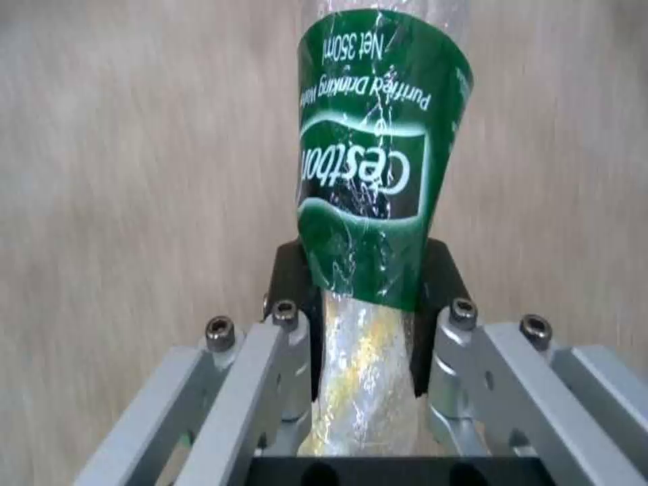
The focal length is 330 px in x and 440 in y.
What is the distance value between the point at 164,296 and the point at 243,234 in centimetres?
7.9

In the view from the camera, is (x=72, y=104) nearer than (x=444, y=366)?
No

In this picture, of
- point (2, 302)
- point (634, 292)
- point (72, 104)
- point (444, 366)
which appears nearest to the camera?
point (444, 366)

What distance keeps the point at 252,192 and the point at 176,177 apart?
0.085 metres

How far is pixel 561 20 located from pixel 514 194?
217 mm

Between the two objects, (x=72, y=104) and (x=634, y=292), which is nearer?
(x=634, y=292)

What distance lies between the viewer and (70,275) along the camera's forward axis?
0.999 feet

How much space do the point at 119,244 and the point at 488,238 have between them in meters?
0.339

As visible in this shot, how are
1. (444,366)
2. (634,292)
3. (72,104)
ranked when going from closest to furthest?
(444,366) → (634,292) → (72,104)

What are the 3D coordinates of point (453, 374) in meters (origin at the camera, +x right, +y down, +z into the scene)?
(0.034, 0.026, 0.089)

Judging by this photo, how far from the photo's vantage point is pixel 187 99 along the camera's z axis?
15.38 inches

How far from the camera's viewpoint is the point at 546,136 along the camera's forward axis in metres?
0.320

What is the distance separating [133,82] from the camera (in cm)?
41.3

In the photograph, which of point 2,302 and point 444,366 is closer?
point 444,366

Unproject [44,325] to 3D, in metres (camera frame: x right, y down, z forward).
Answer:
(-0.244, 0.053, 0.285)

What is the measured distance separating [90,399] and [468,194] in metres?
0.342

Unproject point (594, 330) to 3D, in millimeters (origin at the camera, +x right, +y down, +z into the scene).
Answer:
(200, 48, 243)

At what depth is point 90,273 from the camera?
0.995 feet

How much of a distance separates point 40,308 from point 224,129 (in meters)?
0.211

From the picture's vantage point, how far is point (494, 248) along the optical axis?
0.909 feet

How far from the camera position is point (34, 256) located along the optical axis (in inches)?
12.46

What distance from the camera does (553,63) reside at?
0.360 meters

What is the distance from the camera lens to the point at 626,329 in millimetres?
242
